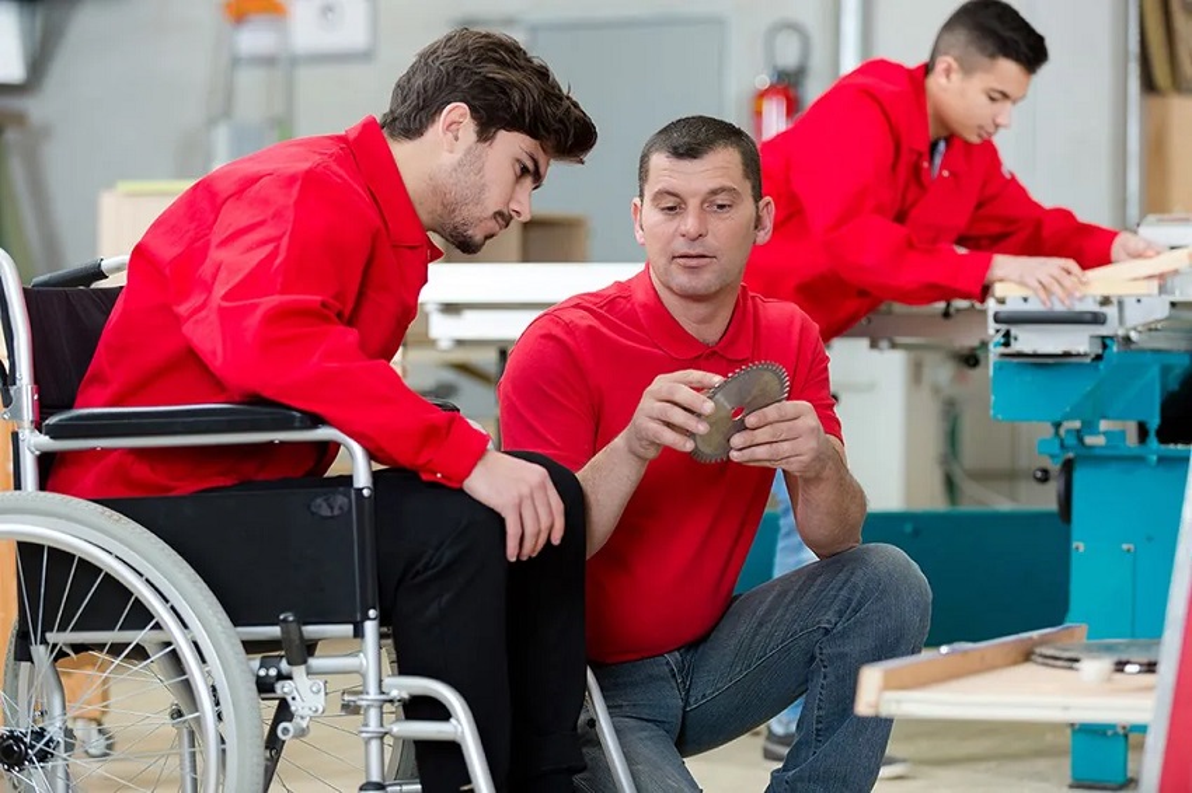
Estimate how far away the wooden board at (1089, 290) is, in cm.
484.0
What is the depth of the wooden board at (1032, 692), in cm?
228.1
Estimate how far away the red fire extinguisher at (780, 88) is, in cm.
1056.2
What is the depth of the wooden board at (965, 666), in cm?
245.5
